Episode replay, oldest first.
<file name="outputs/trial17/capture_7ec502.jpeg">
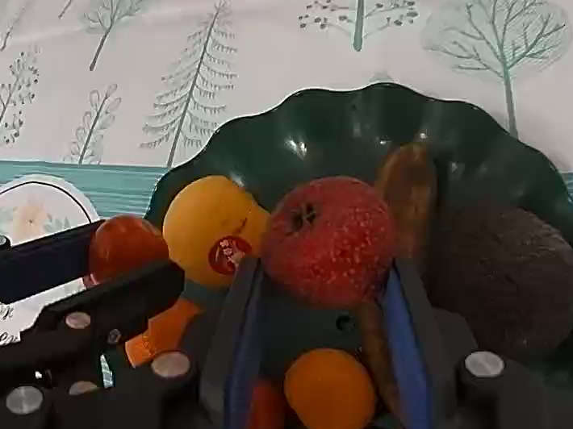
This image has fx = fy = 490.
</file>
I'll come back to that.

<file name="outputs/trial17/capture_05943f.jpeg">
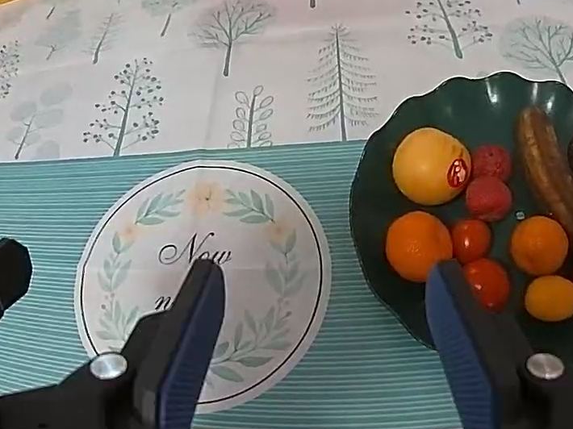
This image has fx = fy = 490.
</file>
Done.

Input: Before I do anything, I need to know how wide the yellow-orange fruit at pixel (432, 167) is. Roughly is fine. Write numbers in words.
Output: Fifty-four millimetres
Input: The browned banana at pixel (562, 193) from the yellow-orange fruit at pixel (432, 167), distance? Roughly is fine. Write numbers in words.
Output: Ninety-three millimetres
